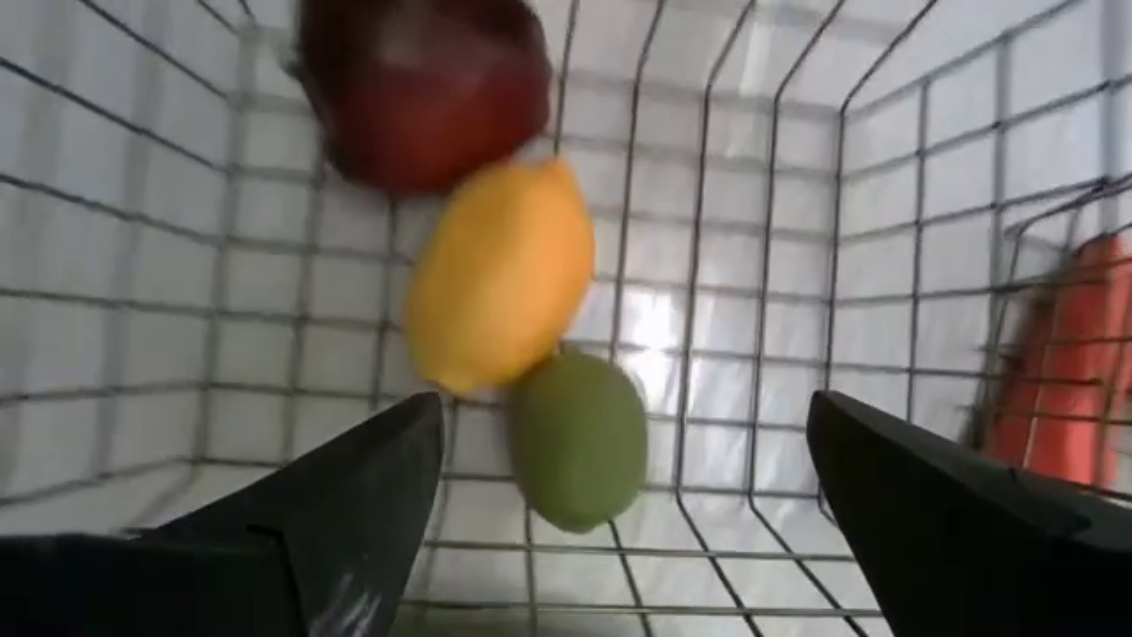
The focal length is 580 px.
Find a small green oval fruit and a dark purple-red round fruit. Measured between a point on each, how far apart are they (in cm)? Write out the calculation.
Small green oval fruit: pixel (579, 436), depth ≈ 17.9 cm
Dark purple-red round fruit: pixel (425, 80), depth ≈ 15.8 cm
Difference in the image plane ≈ 11.0 cm
Depth difference = 17.9 - 15.8 = 2.1 cm
Distance = √(difference in the image plane² + depth difference²) = √(11.0² + 2.1²) = 11.2 cm
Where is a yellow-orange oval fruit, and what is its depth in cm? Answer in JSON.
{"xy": [501, 268], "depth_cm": 16.6}
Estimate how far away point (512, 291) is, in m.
0.168
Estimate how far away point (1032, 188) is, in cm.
25.4
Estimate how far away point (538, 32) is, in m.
0.179
